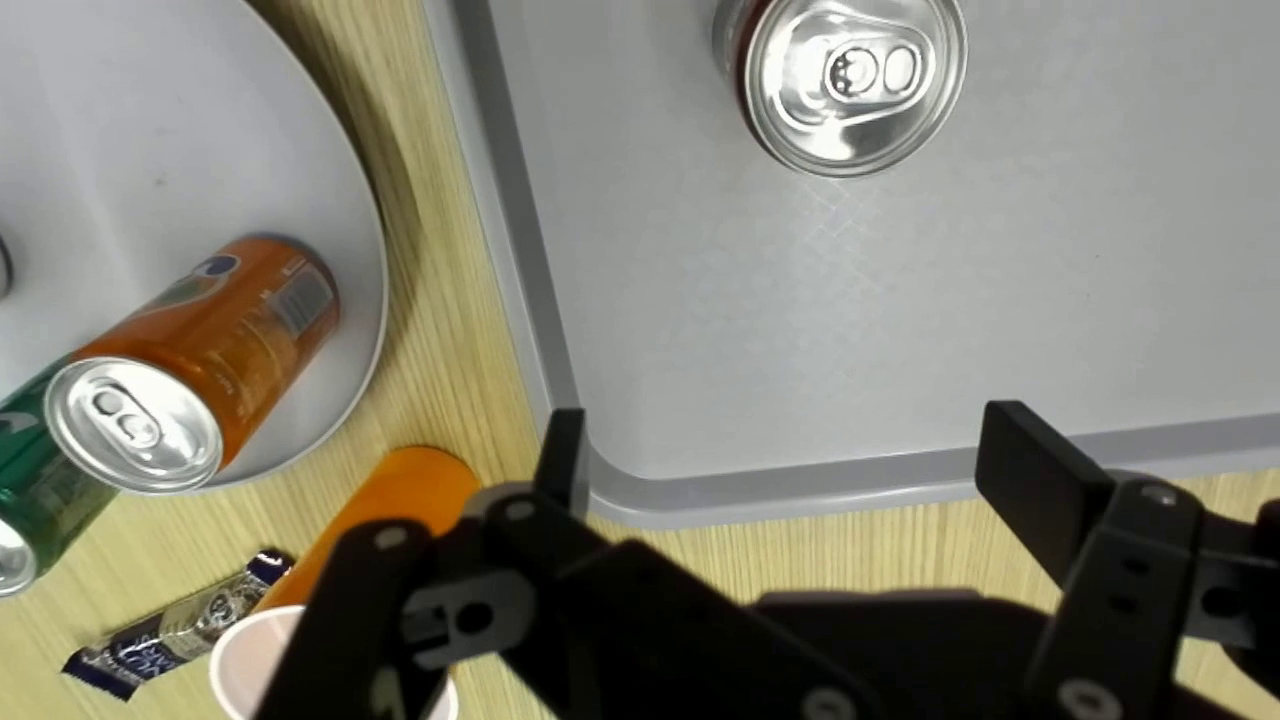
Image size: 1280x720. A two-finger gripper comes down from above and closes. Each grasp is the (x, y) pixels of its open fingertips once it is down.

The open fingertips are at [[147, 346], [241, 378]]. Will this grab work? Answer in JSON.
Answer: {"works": false, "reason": "too_narrow"}

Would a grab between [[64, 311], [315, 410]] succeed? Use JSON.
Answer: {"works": true}

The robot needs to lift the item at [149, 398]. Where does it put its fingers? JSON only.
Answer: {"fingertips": [[87, 301], [276, 450]]}

